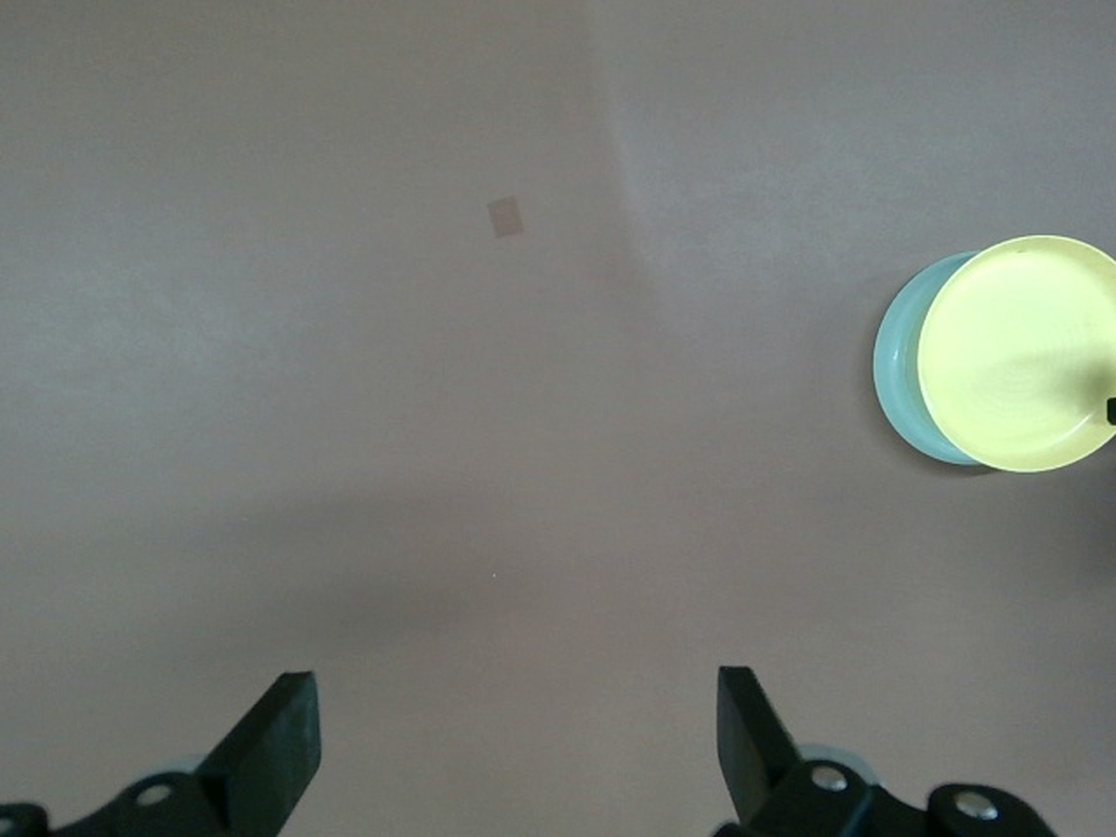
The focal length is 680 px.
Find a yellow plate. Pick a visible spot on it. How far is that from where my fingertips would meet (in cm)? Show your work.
Where the fingertips would meet: at (521, 681), depth: about 16.4 cm
Yellow plate: at (1017, 344), depth: about 55.1 cm
Ahead = object depth - fingertip depth = 55.1 - 16.4 = 38.7 cm
Right of the fingertips: about 38.4 cm
Down from the fingertips: about -12.9 cm
Distance = sqrt(ahead^2 + right^2 + down^2) = sqrt(38.7^2 + 38.4^2 + (-12.9)^2) = 56.0 cm
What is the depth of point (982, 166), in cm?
55.1
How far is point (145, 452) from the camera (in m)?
0.580
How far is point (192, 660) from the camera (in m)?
0.605
